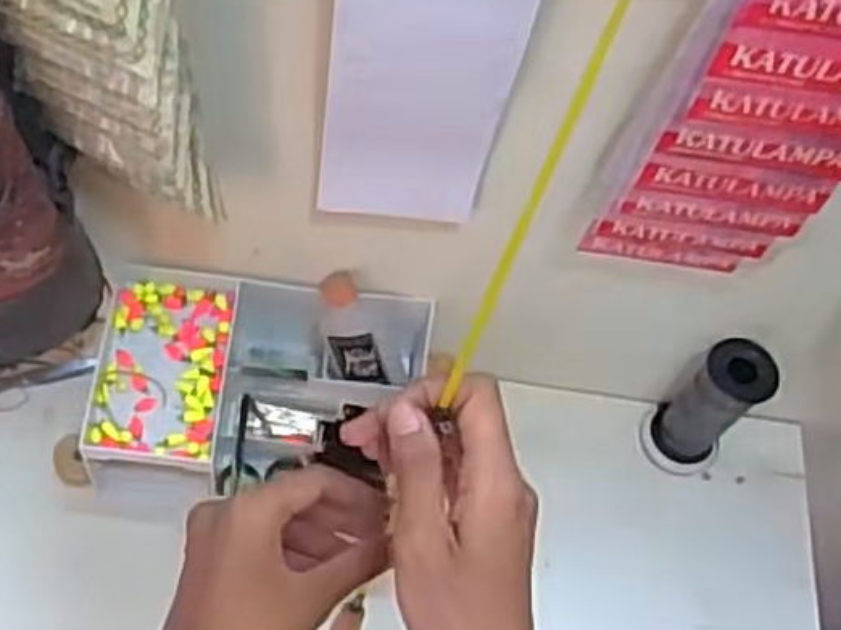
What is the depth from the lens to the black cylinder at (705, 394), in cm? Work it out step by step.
Opposite edges: (656, 454), (766, 349)
Real size across the view ≈ 11.2 cm
Size in pixels = √((766 − 656)² + (454 − 349)²) = 152 px
Focal length ≈ 1070 px
Distance from the camera = focal length × real size / size in pixels = 1070 × 11.2 / 152 = 78.8 cm
